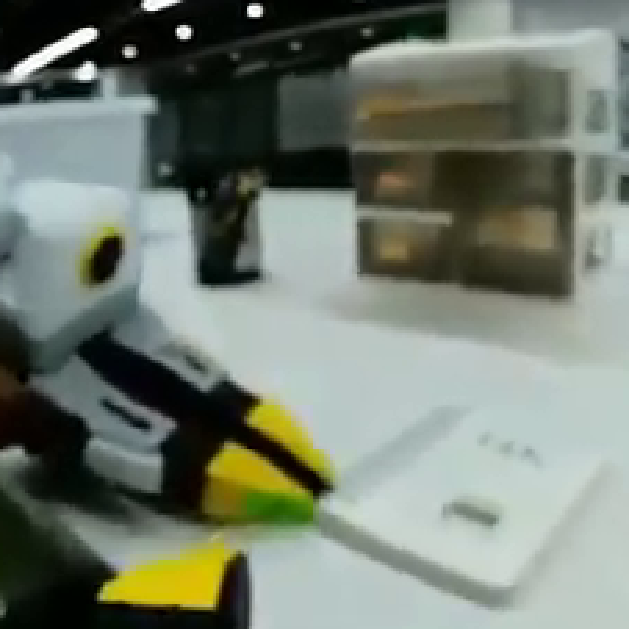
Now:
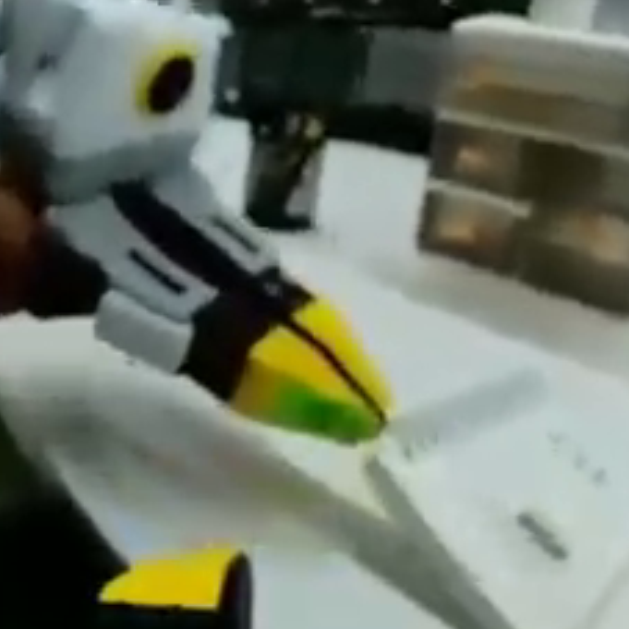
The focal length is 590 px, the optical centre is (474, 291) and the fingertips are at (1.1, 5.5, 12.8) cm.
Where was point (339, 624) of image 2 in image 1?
[333, 615]
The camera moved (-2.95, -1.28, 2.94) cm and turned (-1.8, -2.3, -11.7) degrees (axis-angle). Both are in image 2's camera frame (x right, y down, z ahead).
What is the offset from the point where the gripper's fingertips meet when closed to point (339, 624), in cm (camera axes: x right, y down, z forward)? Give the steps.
Match in image 1: (333, 615)
Lens distortion: too large to triangulate
Depth: about 15.7 cm
Right of the camera: about -4.1 cm
Down from the camera: about 10.2 cm
From the fingertips = (right, down, depth) - fingertips = (-4.1, 10.2, 15.7) - (1.1, 5.5, 12.8) = (-5.2, 4.7, 2.9) cm
Would closing now pinch that exact spot? no
